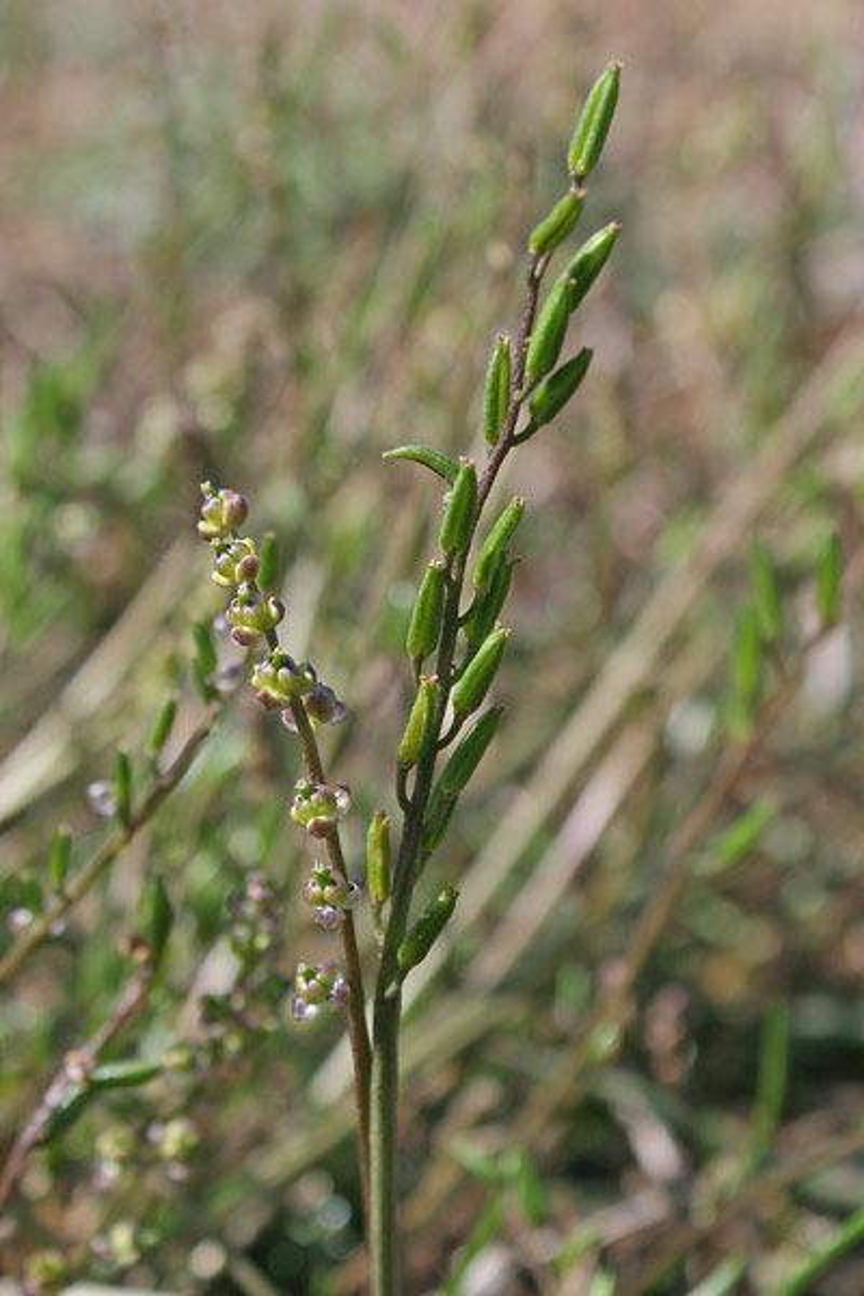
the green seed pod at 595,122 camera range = 17.3 cm
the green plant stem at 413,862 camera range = 17.4 cm
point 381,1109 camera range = 17.9 cm
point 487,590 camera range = 17.2 cm
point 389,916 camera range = 17.4 cm
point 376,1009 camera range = 17.6 cm
